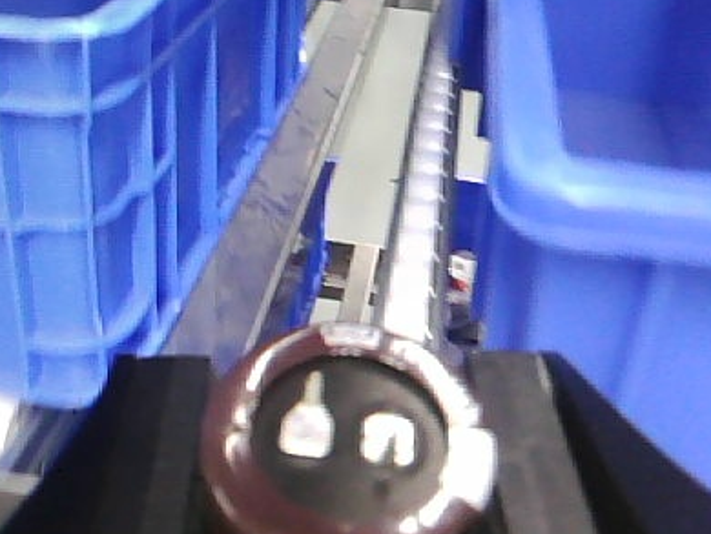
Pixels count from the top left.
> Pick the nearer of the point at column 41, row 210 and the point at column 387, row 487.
It looks like the point at column 387, row 487 is nearer.
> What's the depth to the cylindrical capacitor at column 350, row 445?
About 9.0 cm from the camera.
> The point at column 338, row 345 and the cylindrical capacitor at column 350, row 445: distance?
Close to 1.2 cm.
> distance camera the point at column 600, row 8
Approximately 63.4 cm.
